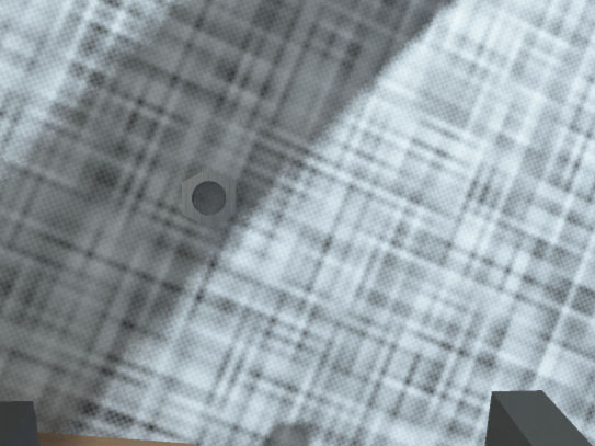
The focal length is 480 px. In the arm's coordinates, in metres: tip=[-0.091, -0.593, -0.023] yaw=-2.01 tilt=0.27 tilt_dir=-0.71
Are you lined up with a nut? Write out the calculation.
Nut: pixel (190, 197)
Spot straight below the gripper: (251, 341)
Offset right in the picture ≈ -0.022 m
Offset up in the picture ≈ 0.055 m
Picture right, in the arm's axes = (cos(yaw), sin(yaw)) = (cos(-2.01), sin(-2.01)) = (-0.425, -0.905)
Picture up, in the arm's axes = (-sin(yaw), cos(yaw)) = (0.905, -0.425)
Move = offset right × picture right + offset up × picture up = -0.022 × (-0.425, -0.905) + 0.055 × (0.905, -0.425) = (0.059, -0.003) m
Goal = tip + move = (-0.091, -0.593) + (0.059, -0.003) = (-0.032, -0.596) m
Length of the move = √(0.059² + (-0.003)²) = 0.059 m
Lined up (within 0.02 m)? 0.059 ≥ 0.02, so no
